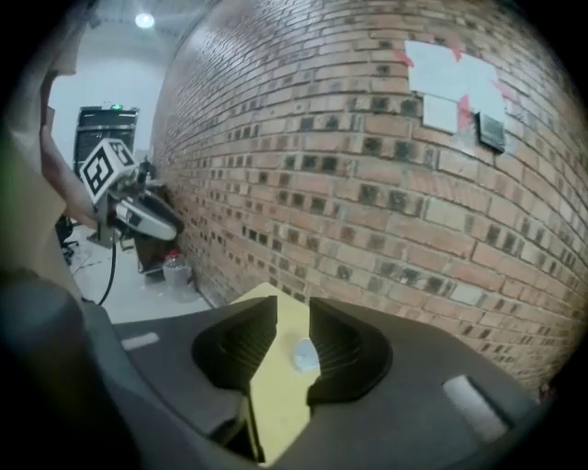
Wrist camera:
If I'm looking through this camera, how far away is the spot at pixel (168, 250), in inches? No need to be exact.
~51 in
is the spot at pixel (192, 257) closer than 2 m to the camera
yes
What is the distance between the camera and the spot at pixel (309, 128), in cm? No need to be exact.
~37 cm
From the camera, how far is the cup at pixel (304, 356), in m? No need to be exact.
~0.28 m
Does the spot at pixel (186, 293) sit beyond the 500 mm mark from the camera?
yes
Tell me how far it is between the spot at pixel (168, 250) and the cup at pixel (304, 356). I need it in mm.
~1797 mm
